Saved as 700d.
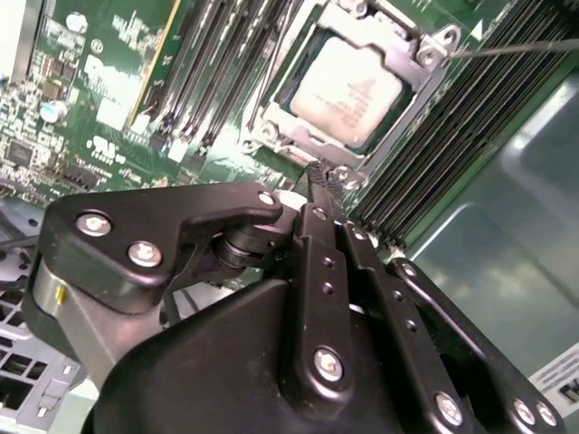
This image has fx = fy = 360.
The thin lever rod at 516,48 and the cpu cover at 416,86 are 1.8 in apart.
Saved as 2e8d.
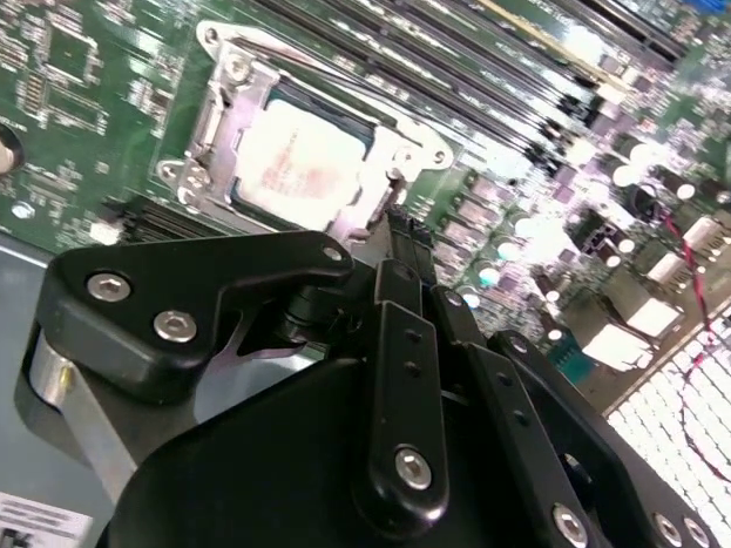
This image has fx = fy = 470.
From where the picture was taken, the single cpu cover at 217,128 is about 6.8 in away.
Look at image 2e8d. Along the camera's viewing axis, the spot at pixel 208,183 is 7.2 in out.
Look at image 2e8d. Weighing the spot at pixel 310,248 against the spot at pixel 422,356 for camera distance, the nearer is the spot at pixel 422,356.
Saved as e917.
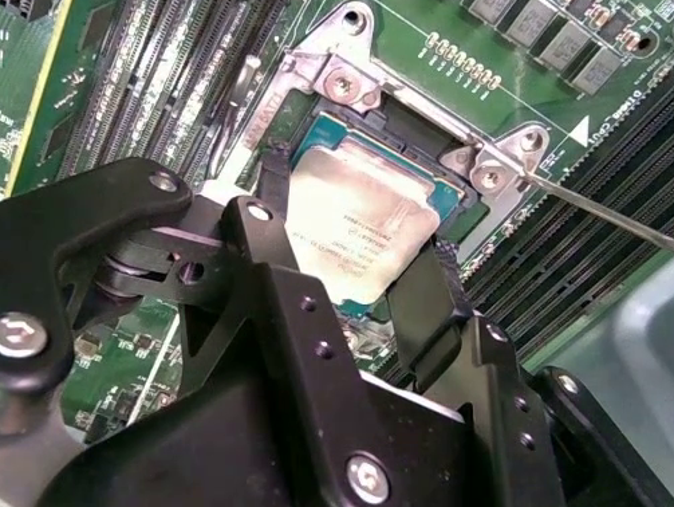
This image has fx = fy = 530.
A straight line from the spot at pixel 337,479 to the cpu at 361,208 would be 3.5 in long.
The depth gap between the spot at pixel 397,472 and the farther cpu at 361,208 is 3.0 in.
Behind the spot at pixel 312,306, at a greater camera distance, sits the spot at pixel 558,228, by 2.9 in.
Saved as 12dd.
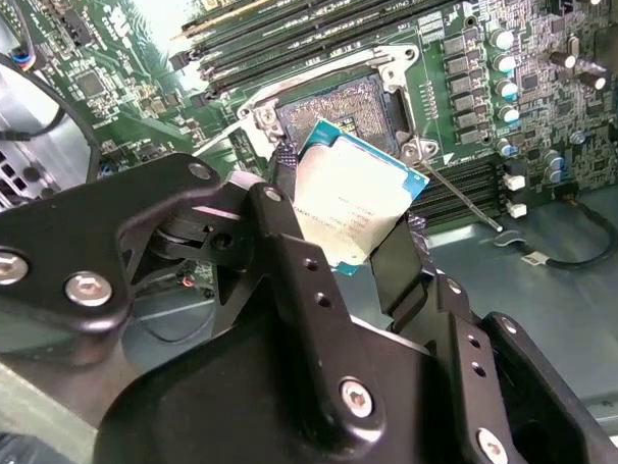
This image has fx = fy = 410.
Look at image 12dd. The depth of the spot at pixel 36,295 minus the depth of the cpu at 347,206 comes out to -3.6 in.
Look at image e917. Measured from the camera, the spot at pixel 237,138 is 5.5 in away.
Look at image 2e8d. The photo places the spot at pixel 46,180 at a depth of 7.5 in.
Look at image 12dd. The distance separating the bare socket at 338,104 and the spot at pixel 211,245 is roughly 5.7 in.
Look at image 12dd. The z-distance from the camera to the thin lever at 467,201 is 9.7 in.
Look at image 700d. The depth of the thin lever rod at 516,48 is 5.2 in.
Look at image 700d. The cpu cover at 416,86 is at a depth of 6.7 in.
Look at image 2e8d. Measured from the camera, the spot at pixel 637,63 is 6.4 in away.
